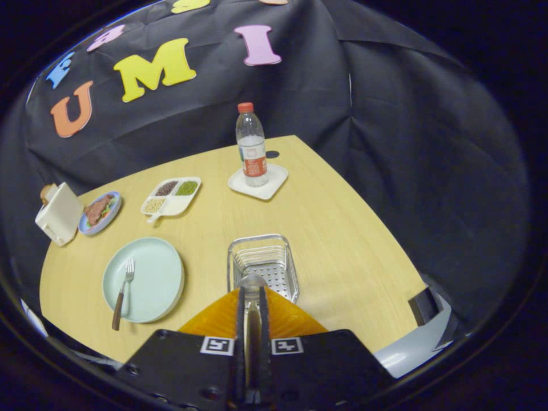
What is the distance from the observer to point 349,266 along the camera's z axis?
271 mm

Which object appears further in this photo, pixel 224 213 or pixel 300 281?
pixel 224 213

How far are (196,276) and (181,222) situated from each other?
0.160 metres

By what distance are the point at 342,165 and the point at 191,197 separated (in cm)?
86.1

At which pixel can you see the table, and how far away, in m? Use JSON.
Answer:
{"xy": [322, 229], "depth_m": 0.340}

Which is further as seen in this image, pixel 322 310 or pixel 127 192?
pixel 127 192

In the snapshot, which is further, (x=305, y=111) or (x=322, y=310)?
(x=305, y=111)

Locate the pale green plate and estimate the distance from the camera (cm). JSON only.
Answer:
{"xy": [144, 279], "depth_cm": 25.2}

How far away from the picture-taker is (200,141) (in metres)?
0.744

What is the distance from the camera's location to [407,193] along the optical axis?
67.3 centimetres

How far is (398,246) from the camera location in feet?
0.942

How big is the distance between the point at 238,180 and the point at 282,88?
0.587 meters

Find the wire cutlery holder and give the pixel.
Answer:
(262,265)

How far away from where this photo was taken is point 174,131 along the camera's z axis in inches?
26.31

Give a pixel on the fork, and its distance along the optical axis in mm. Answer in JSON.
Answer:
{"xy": [120, 296], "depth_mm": 194}

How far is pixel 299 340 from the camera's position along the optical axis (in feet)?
0.197

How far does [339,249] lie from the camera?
0.988 feet

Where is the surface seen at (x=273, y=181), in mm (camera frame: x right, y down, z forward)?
(-2, -68, 459)

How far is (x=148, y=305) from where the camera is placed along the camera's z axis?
0.697 feet

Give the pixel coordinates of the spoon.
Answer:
(252, 285)

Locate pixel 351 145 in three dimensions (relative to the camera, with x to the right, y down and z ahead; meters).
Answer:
(0.422, -0.368, 0.884)

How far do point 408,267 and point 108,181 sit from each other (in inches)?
47.23
